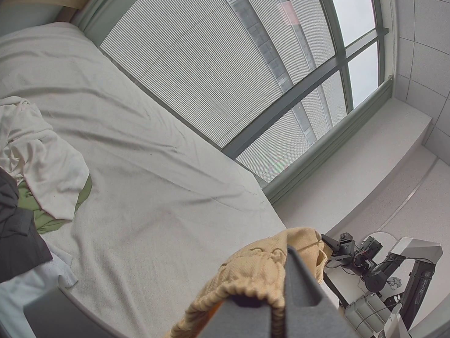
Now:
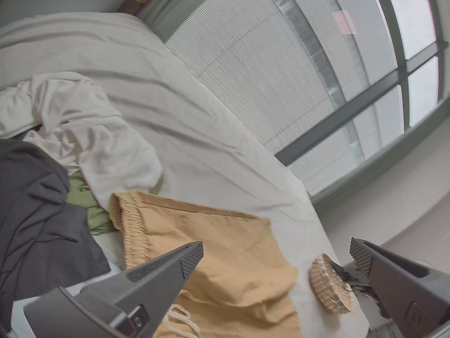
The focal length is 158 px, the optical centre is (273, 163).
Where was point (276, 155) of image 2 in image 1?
[225, 146]
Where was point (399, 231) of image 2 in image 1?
[354, 207]
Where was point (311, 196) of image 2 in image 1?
[266, 183]
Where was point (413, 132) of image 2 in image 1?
[356, 114]
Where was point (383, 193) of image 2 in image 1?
[334, 174]
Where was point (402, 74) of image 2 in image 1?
[341, 61]
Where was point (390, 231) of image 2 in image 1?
[345, 209]
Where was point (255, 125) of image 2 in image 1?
[196, 121]
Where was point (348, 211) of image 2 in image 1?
[303, 195]
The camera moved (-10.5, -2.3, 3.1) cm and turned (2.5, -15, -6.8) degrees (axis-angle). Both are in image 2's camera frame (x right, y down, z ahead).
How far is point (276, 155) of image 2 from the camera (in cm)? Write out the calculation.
Match in image 1: (225, 146)
Lens distortion: small
Corrected for the turn = (225, 146) rotated by (-2.5, 15, 6.8) degrees = (270, 151)
Parallax in x = 270 − 276 = -6 px, too small to triangulate
Depth ≈ 158.2 cm
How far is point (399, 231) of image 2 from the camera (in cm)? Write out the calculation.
Match in image 1: (354, 207)
Lens distortion: too large to triangulate
Depth ≈ 147.8 cm
